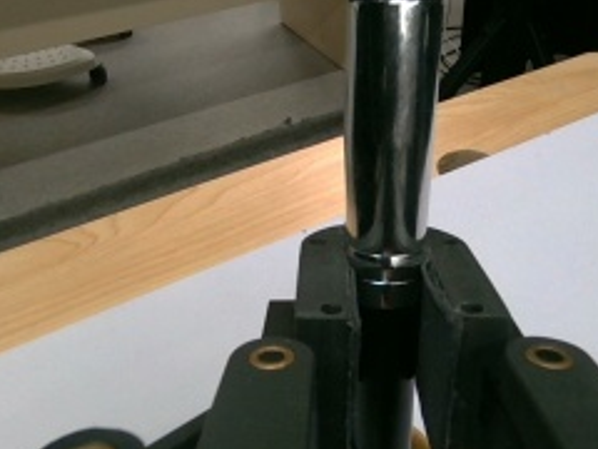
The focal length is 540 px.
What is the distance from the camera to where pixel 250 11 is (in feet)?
6.949

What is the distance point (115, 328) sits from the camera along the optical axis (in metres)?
0.266

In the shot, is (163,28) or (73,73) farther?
(163,28)

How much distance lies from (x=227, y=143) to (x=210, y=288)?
3.998 feet

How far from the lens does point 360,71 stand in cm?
8.5

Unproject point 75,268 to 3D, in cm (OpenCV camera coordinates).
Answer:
(-13.1, 2.6, 32.4)

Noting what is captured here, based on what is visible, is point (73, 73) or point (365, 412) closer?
point (365, 412)

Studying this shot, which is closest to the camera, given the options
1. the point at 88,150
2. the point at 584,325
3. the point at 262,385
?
the point at 262,385

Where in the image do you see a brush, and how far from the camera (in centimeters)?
(392, 140), 8.6 centimeters

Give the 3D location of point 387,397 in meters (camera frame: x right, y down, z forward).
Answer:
(0.016, 0.031, 0.095)

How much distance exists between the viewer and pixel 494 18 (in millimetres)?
1313

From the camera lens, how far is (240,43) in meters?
1.913

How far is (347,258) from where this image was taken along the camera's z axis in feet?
0.318

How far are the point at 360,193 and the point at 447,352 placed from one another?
3.0 cm

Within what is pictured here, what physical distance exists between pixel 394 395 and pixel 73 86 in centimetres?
183.1

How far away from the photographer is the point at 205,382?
0.241 metres

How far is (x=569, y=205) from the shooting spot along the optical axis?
1.061 ft

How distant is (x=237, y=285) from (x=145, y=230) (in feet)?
0.308
